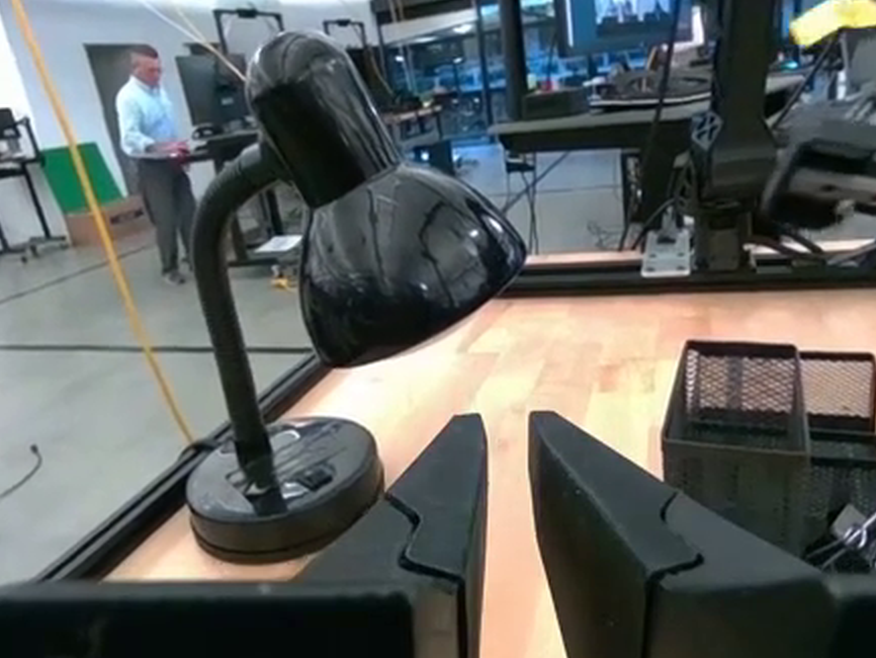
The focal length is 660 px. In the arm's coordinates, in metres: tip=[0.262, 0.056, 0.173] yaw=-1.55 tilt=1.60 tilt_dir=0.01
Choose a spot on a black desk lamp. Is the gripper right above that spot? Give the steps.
Black desk lamp: pixel (334, 213)
Where the gripper would land: below the picture
Offset right in the picture ≈ -0.061 m
Offset up in the picture ≈ 0.227 m
Picture right, in the arm's axes = (cos(yaw), sin(yaw)) = (cos(-1.55), sin(-1.55)) = (0.021, -1.000)
Picture up, in the arm's axes = (-sin(yaw), cos(yaw)) = (1.000, 0.021)
Move = offset right * picture right + offset up * picture up = -0.061 * (0.021, -1.000) + 0.227 * (1.000, 0.021) = (0.226, 0.066) m
Goal = tip + move = (0.262, 0.056) + (0.226, 0.066) = (0.488, 0.122) m
Length of the move = sqrt(0.226^2 + 0.066^2) = 0.235 m
Lined up (within 0.02 m)? 0.235 >= 0.02, so no
